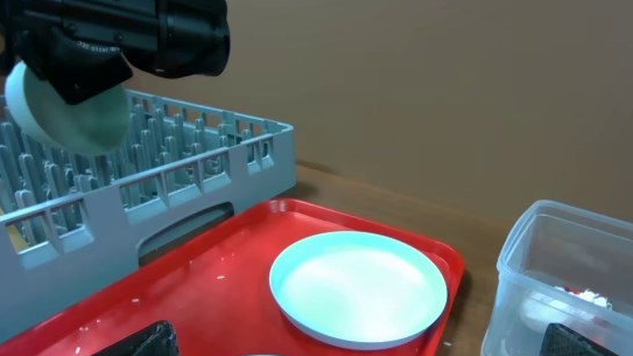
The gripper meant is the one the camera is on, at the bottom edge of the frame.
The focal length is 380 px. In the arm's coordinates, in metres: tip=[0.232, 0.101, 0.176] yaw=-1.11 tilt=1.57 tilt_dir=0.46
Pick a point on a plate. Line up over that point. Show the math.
Plate: pixel (358, 286)
Going straight down, the gripper lands: below the image
Error right in the image ≈ 0.017 m
Error up in the image ≈ 0.265 m
Image right, in the arm's axes = (cos(yaw), sin(yaw)) = (cos(-1.11), sin(-1.11)) = (0.445, -0.896)
Image up, in the arm's axes = (-sin(yaw), cos(yaw)) = (0.896, 0.445)
Move = error right × image right + error up × image up = 0.017 × (0.445, -0.896) + 0.265 × (0.896, 0.445) = (0.245, 0.103) m
New position = tip + move = (0.232, 0.101) + (0.245, 0.103) = (0.477, 0.204) m
Length of the move = √(0.245² + 0.103²) = 0.266 m
Already lined up (within 0.02 m)? 0.266 ≥ 0.02, so no
